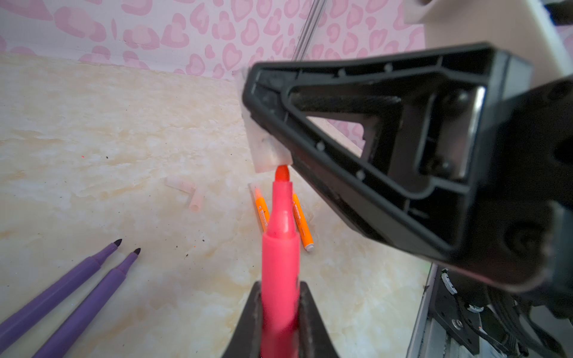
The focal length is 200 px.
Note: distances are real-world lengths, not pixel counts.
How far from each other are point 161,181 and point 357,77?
291 mm

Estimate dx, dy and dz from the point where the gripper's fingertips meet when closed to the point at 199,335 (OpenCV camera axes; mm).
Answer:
(-73, 86, 93)

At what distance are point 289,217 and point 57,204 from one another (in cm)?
28.0

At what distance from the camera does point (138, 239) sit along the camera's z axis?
0.222 metres

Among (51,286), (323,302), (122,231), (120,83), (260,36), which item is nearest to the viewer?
(51,286)

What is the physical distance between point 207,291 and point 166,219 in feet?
0.322

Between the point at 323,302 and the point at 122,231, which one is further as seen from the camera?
the point at 323,302

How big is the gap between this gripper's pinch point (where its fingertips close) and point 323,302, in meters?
0.198

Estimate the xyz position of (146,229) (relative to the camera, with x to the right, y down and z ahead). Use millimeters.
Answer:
(-153, 55, 233)

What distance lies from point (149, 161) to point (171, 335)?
8.66 inches

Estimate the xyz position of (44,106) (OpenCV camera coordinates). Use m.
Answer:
(-0.346, -0.100, 0.295)

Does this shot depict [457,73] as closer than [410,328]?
Yes

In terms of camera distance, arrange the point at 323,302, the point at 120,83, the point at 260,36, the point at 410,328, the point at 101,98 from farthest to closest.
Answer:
the point at 260,36 → the point at 120,83 → the point at 101,98 → the point at 410,328 → the point at 323,302

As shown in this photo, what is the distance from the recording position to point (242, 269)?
24.3cm

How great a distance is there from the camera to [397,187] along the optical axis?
0.064 meters

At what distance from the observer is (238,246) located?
10.33 inches

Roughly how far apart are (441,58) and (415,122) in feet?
0.065

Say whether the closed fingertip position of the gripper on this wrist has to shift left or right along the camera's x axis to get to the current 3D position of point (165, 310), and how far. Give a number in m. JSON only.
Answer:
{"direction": "left", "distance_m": 0.107}

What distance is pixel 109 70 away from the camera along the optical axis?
0.423m

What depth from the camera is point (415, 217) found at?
0.214 feet

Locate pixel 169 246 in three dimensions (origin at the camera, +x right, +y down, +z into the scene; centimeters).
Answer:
(-12.5, 7.2, 22.9)

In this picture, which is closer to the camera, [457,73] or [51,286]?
[457,73]

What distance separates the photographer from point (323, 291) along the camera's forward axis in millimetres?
266

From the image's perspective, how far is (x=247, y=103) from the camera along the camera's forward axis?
0.069m

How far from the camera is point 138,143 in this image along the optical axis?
317 mm

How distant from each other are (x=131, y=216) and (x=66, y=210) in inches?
2.32

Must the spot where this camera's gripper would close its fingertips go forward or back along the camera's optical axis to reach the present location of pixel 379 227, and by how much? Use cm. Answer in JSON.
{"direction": "back", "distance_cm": 2.2}
